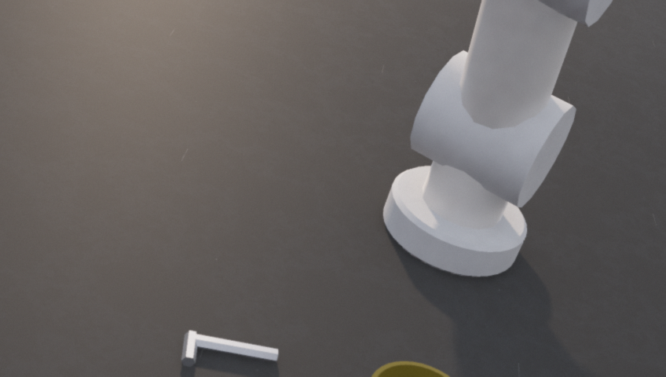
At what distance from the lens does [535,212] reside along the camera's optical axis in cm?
99.8

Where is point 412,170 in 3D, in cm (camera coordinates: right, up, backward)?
(7.4, 1.7, -92.8)

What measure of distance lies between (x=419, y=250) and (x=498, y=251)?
6.7 centimetres

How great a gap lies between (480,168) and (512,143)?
0.037m

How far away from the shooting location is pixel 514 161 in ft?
2.649

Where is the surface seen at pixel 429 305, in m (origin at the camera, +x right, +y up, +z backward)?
(0.079, -0.096, -0.822)

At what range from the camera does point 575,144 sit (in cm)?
115.3

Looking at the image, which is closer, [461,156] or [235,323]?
[235,323]

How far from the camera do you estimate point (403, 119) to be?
108.6 cm

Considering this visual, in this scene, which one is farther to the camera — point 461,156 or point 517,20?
point 461,156

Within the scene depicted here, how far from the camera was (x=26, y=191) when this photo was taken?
0.801 metres

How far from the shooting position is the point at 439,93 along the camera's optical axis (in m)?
0.829

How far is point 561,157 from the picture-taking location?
111.6cm

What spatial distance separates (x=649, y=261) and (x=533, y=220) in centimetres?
11.9

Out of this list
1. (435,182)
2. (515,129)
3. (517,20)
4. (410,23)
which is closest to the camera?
(517,20)

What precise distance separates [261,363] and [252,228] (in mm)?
161

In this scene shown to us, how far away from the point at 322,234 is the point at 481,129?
0.164 meters

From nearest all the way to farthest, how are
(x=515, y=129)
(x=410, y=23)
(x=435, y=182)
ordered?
(x=515, y=129) → (x=435, y=182) → (x=410, y=23)

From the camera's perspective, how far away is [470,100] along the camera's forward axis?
2.660 feet

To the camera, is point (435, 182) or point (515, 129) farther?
point (435, 182)

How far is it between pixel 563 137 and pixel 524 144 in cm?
7.9

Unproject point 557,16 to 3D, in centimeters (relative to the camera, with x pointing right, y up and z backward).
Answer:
(16.3, 12.4, -72.9)

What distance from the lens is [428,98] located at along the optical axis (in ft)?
2.726
